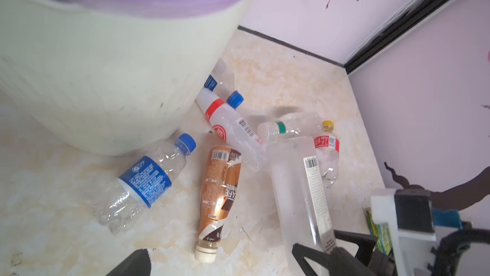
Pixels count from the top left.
From the gripper's fingertips, which is farther away: the red-banded bottle at (228, 123) or the frosted bottle at (297, 190)? Answer: red-banded bottle
To get the red-banded bottle at (228, 123) onto the blue-labelled bottle at (145, 181), is the required image direction down or up? Answer: down
The yellow-capped bottle at (326, 149) is the destination. Which way should the brown bottle at (221, 193) be pushed: left or right? Answer: right
So in this shot, is the blue-labelled bottle at (145, 181) right or left of the green-ringed bottle at (292, 125)? Answer: left
Direction in the image for moving the yellow-capped bottle at (326, 149) to the brown bottle at (221, 193)? Answer up or down. Answer: down
Toward the blue-labelled bottle at (145, 181) in the image: is the green-ringed bottle at (292, 125) moved up or down? Answer: down
